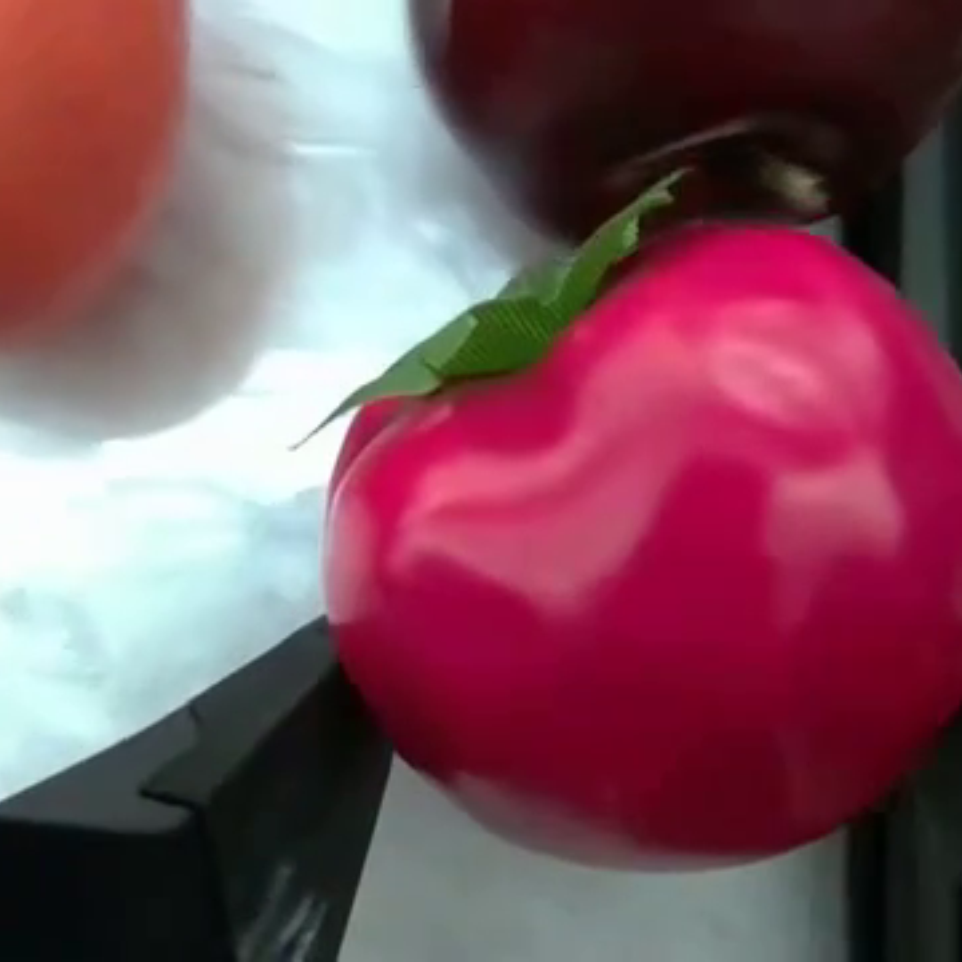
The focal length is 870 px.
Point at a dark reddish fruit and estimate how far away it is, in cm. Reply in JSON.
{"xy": [597, 92], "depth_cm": 9.2}
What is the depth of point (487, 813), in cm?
8.2
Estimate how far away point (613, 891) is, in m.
0.130
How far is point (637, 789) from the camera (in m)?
0.074
